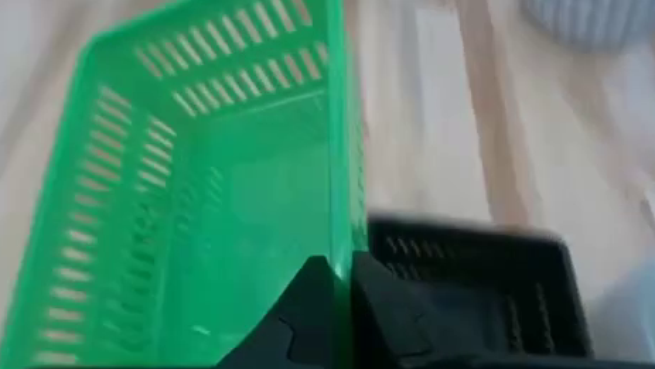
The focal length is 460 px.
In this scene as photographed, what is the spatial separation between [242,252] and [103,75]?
0.100 meters

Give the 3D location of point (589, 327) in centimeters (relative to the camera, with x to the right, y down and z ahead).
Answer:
(16.5, 9.1, 30.5)

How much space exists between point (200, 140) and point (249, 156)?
0.105 feet

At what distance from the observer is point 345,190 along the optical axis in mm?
109

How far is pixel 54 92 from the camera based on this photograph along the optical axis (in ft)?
1.171

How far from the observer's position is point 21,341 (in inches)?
5.29

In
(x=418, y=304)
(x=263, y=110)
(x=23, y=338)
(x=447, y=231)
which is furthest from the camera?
(x=447, y=231)

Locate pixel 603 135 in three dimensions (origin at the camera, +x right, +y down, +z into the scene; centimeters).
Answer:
(24.5, -4.4, 43.6)

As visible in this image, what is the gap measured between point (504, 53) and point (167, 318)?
0.432 metres

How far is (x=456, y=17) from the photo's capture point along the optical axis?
19.99 inches

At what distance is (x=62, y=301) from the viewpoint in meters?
0.151

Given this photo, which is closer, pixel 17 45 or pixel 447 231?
pixel 447 231

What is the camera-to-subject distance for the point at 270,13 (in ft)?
0.615

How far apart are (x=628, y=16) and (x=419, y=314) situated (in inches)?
19.67

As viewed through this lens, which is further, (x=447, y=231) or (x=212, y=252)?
(x=447, y=231)

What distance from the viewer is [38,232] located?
150mm

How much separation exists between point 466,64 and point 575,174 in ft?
0.473

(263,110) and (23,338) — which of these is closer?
(23,338)

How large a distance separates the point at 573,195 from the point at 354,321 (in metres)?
0.367

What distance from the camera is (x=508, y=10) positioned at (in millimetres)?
531

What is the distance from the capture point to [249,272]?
179 mm

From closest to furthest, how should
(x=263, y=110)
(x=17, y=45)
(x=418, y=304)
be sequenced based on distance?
1. (x=418, y=304)
2. (x=263, y=110)
3. (x=17, y=45)

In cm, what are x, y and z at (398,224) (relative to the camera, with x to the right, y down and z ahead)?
(3.9, 2.2, 26.3)
